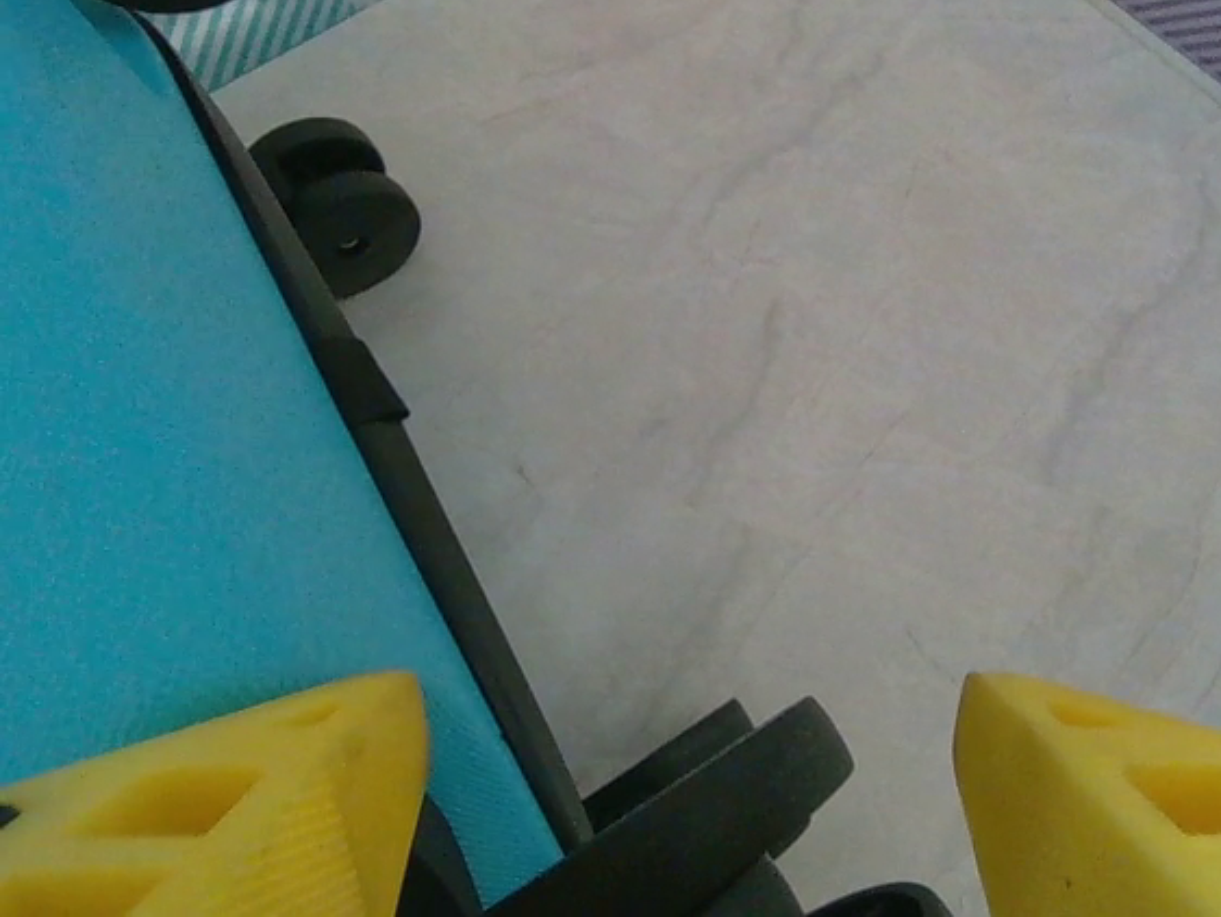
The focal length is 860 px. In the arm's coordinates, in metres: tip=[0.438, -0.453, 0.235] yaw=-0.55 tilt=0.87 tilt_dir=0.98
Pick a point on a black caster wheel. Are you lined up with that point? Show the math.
Black caster wheel: at (355, 220)
Where the gripper would land if lowered vertically: (660, 757)
Error right in the image ≈ -0.113 m
Error up in the image ≈ 0.184 m
Image right, in the arm's axes = (cos(yaw), sin(yaw)) = (cos(-0.55), sin(-0.55)) = (0.853, -0.523)
Image up, in the arm's axes = (-sin(yaw), cos(yaw)) = (0.523, 0.853)
Move = error right × image right + error up × image up = -0.113 × (0.853, -0.523) + 0.184 × (0.523, 0.853) = (0.000, 0.216) m
New position = tip + move = (0.438, -0.453) + (0.000, 0.216) = (0.438, -0.237) m
Distance to move = √(0.000² + 0.216²) = 0.216 m
Lined up (within 0.02 m)? 0.216 ≥ 0.02, so no
